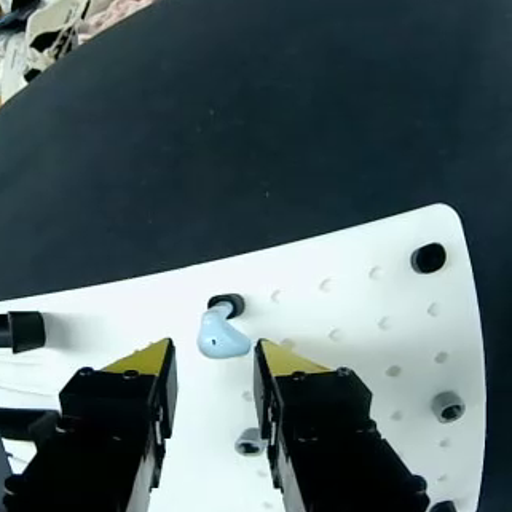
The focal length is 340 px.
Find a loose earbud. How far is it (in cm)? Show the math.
Position in the image: (220, 332)
Edge pixels: (198, 349), (235, 327)
Apparent size = √((235 − 198)² + (349 − 327)²) = 43 px
Actual size ≈ 1.4 cm
Depth = focal length × actual size / apparent size = 340 × 1.4 / 43 = 11.1 cm
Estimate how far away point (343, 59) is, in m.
0.145
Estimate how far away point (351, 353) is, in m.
0.115
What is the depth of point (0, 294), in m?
0.204
